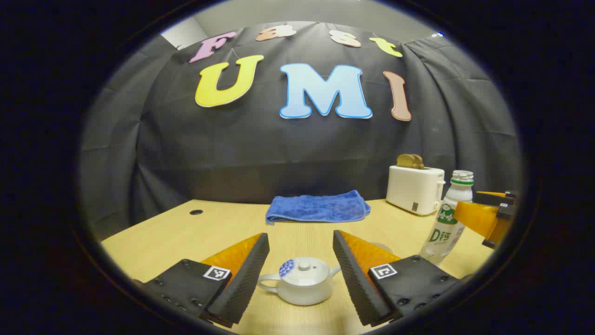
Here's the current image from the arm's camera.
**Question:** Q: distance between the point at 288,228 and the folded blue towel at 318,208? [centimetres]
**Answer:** 13.7 cm

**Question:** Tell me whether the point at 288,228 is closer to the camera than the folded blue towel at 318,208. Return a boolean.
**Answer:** True

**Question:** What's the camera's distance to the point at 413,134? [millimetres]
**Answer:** 535 mm

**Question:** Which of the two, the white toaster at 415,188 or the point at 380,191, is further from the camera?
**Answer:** The point at 380,191

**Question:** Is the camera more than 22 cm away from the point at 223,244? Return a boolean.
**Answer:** True

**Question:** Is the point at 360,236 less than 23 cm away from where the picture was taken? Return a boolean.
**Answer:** False

